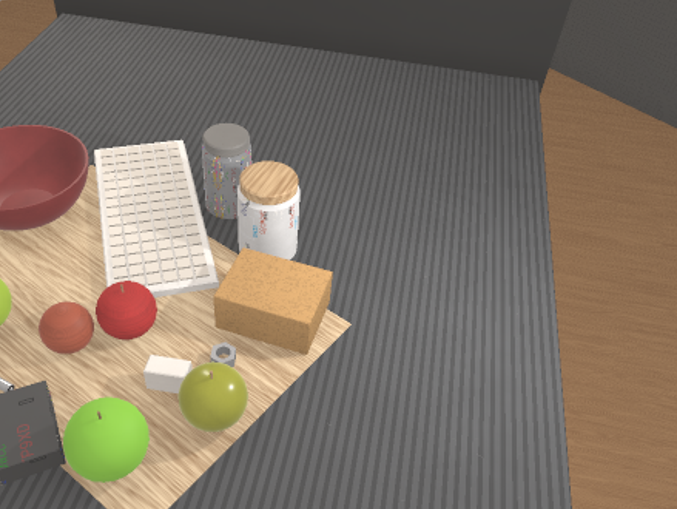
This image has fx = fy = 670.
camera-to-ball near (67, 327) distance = 26.9 in
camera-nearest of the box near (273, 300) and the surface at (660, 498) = the box near (273, 300)
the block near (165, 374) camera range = 26.5 in
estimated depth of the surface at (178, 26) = 50.2 in
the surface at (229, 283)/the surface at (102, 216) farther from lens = the surface at (102, 216)
